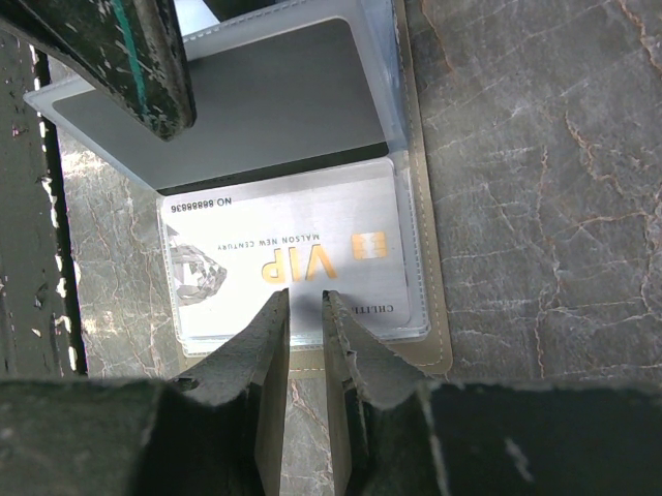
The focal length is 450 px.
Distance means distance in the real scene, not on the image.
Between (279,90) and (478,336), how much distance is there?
9.9 centimetres

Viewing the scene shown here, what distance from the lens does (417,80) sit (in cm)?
14.9

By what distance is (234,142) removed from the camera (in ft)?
0.441

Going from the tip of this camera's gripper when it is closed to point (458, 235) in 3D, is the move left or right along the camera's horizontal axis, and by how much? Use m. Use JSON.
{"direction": "right", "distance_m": 0.050}

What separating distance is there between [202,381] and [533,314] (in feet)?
0.361

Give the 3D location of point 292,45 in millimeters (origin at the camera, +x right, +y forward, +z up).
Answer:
(-9, 103, 47)

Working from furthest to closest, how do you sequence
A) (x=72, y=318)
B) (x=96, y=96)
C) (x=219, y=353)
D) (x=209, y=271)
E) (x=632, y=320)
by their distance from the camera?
1. (x=72, y=318)
2. (x=209, y=271)
3. (x=632, y=320)
4. (x=96, y=96)
5. (x=219, y=353)

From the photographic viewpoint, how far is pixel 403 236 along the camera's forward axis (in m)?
0.145

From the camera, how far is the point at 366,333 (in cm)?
10.4

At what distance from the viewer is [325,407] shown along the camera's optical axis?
0.168 meters

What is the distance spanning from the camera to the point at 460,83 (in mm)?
145

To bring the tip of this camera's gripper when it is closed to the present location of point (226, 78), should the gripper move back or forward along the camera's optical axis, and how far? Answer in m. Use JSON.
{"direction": "back", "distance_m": 0.039}

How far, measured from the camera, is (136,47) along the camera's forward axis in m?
0.091

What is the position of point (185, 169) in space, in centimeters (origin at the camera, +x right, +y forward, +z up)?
(-4.9, 14.7, 2.6)

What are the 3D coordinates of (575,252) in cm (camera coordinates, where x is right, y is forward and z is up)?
(7.4, 13.9, -0.1)

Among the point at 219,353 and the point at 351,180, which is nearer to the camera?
the point at 219,353

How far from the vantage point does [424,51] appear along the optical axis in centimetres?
14.8

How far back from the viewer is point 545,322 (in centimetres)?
14.3

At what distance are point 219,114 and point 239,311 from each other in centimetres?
7.2

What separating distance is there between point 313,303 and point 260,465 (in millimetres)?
91

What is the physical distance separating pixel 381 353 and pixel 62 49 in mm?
96

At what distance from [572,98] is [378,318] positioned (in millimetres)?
90

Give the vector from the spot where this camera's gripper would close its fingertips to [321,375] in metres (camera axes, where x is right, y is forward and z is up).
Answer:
(0.005, 0.018, -0.031)

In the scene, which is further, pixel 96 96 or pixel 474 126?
pixel 474 126

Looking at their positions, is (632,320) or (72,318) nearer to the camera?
(632,320)

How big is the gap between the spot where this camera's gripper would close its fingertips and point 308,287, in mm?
6

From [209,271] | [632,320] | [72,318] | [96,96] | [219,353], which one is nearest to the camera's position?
[219,353]
